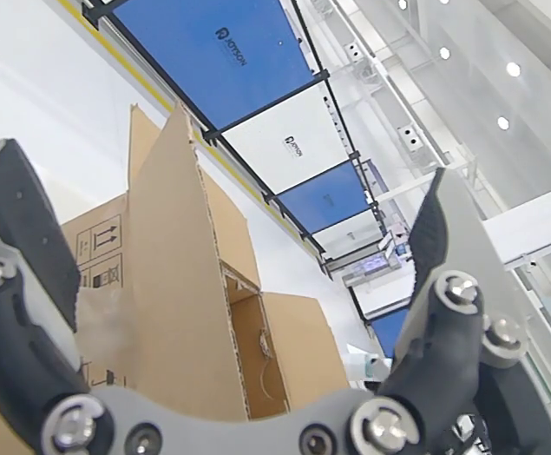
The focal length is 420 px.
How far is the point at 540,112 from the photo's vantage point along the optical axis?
745.2 centimetres

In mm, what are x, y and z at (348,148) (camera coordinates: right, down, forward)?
(733, -795, 4178)

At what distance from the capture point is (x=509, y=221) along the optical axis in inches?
276.09

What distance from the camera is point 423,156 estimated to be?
27.855 ft

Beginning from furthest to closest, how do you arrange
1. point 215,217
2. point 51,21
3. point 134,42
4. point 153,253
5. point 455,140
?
point 455,140
point 134,42
point 51,21
point 215,217
point 153,253

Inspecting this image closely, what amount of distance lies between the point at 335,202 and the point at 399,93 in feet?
14.894

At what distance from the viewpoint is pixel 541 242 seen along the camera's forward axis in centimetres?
679.7

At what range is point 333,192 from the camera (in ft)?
16.089

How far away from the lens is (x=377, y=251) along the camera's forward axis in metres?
6.959

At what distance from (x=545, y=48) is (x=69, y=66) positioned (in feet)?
25.689

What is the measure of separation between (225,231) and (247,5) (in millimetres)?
2325

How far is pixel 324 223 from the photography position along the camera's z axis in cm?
559.0

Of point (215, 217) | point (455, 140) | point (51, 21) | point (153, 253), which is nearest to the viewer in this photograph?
point (153, 253)

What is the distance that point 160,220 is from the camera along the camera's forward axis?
0.860 feet

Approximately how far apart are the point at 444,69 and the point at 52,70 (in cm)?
891.2

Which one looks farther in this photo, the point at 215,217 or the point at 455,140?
the point at 455,140

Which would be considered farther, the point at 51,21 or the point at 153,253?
the point at 51,21

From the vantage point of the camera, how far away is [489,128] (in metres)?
8.603

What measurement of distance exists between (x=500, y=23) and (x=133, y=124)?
8712 mm

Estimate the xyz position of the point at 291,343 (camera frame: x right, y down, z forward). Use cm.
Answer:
(2.1, 15.6, 60.5)

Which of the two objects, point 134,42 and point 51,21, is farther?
point 134,42

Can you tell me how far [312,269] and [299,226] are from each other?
58.0 cm

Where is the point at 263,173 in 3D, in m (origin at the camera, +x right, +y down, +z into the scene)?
(-0.112, -0.542, 4.141)
